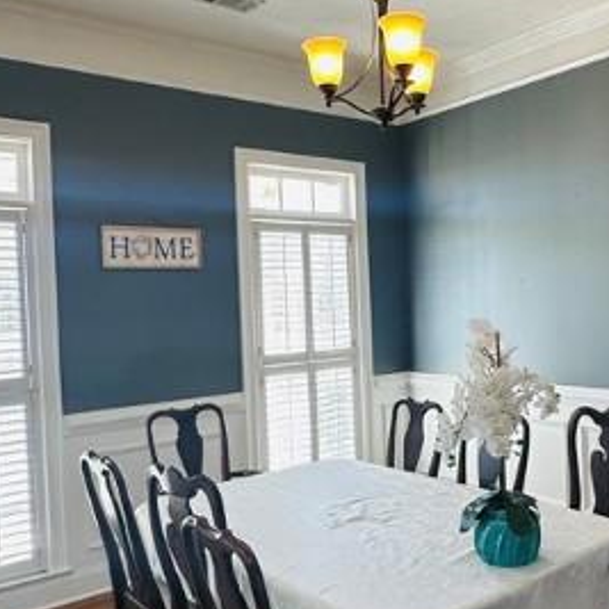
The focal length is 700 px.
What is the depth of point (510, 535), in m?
2.04
